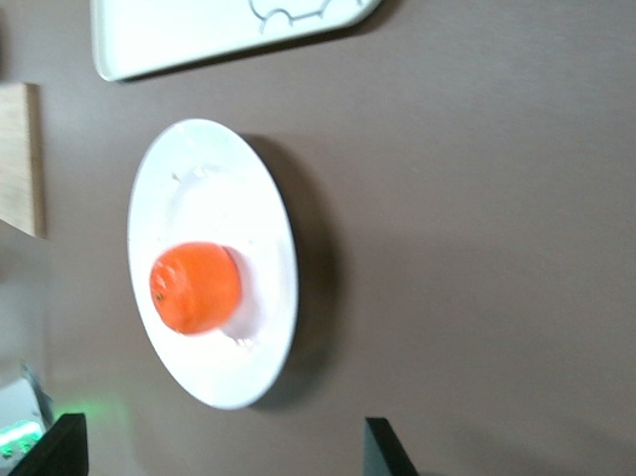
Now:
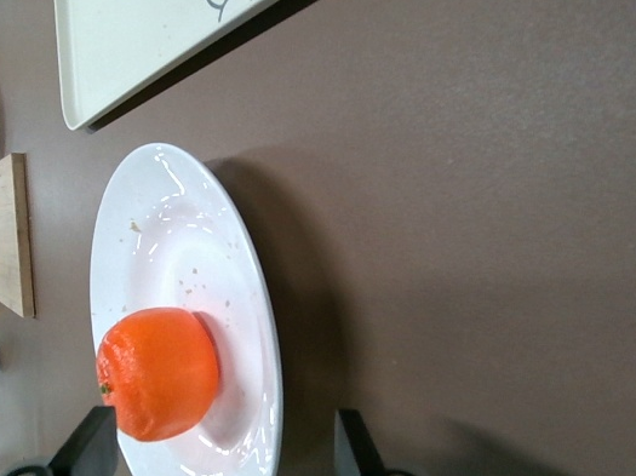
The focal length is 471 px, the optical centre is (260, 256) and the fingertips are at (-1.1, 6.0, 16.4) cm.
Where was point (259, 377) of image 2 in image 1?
[274, 297]
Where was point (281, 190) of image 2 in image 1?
[300, 166]
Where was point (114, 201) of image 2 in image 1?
[159, 156]
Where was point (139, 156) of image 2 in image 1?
[188, 127]
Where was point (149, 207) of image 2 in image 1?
[190, 164]
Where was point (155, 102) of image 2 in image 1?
[194, 76]
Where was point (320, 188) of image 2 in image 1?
[329, 170]
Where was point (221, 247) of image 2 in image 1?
[250, 202]
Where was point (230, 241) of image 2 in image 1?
[260, 199]
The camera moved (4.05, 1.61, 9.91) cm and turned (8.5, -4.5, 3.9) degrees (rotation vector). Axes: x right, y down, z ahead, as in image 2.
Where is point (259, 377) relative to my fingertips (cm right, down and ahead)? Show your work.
In image 1: (274, 297)
Lens distortion: small
With the camera's turn undone = (274, 297) rotated by (-8.5, 4.5, -3.9) degrees = (317, 367)
Parallax in x = 317 - 259 = 58 px
Pixels from centre = 317 - 260 = 57 px
Depth = (focal length · move right - pixels from centre · move ahead) / parallax = (471 · 4.05 - 57 · 9.91) / 58 = (1907.55 - 564.87) / 58 = 1342.68 / 58 = 23.1 cm
Right of the camera = (x - centre x) · depth / focal length = (259 - 260) · 23.1 / 471 = 0.0 cm
Down from the camera = (y - centre y) · depth / focal length = (377 - 256) · 23.1 / 471 = 5.9 cm
Offset = (right, down, depth) - fingertips = (0.0, 5.9, 23.1) - (-1.1, 6.0, 16.4) = (1.1, -0.1, 6.7) cm
Between the fingers? no
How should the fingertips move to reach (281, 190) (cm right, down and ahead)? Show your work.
In image 1: (300, 166)
Lens distortion: small
With the camera's turn undone = (300, 166) rotated by (-8.5, 4.5, -3.9) degrees = (333, 233)
Parallax in x = 333 - 281 = 52 px
Pixels from centre = 333 - 260 = 73 px
Depth = (focal length · move right - pixels from centre · move ahead) / parallax = (471 · 4.05 - 73 · 9.91) / 52 = (1907.55 - 723.43) / 52 = 1184.12 / 52 = 22.8 cm
Right of the camera = (x - centre x) · depth / focal length = (281 - 260) · 22.8 / 471 = 1.0 cm
Down from the camera = (y - centre y) · depth / focal length = (190 - 256) · 22.8 / 471 = -3.2 cm
Offset = (right, down, depth) - fingertips = (1.0, -3.2, 22.8) - (-1.1, 6.0, 16.4) = (2.1, -9.2, 6.4) cm
Between the fingers? no
